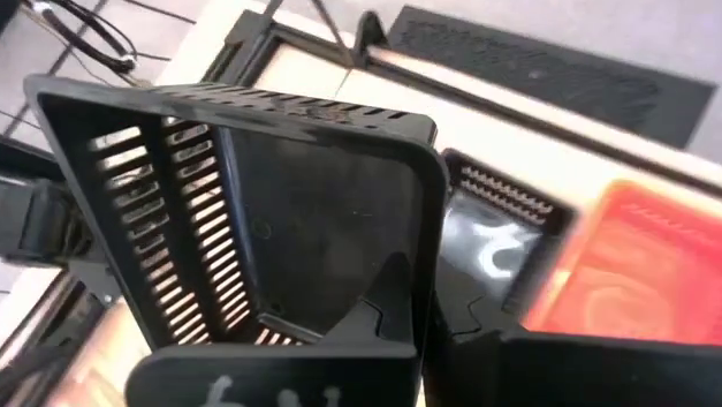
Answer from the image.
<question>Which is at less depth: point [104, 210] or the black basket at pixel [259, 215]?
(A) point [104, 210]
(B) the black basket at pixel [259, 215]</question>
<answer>A</answer>
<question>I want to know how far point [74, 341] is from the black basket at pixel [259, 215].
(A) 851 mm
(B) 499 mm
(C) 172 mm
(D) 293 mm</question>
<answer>B</answer>
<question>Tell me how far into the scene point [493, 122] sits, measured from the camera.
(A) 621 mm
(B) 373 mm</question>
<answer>B</answer>
